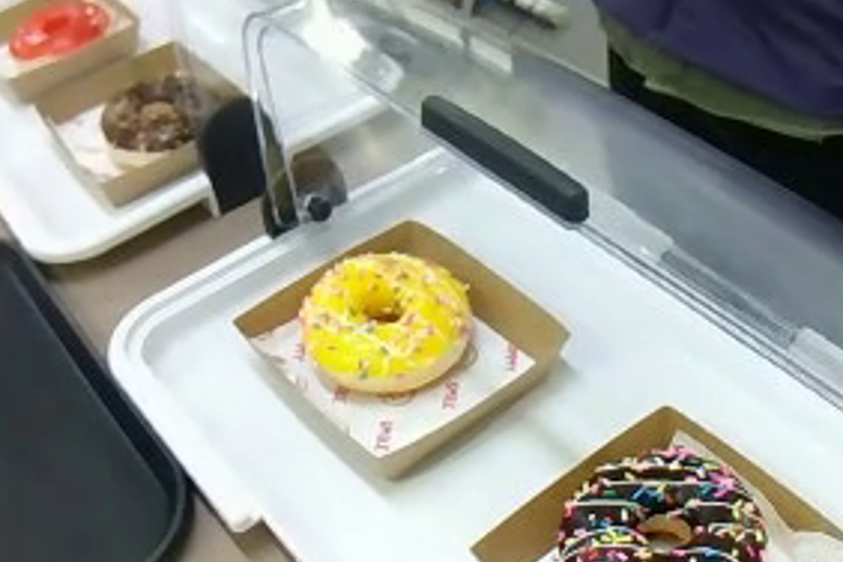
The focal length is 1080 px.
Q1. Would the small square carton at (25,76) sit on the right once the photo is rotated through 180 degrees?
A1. yes

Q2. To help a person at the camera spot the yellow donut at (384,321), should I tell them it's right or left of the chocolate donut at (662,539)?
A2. left

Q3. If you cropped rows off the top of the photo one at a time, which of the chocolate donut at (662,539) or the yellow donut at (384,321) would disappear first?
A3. the yellow donut

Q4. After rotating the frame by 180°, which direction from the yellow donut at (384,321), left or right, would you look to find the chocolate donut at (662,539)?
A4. left

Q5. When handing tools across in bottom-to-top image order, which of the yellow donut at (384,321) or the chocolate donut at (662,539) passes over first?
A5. the chocolate donut

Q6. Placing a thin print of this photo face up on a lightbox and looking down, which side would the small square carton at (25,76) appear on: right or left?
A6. left

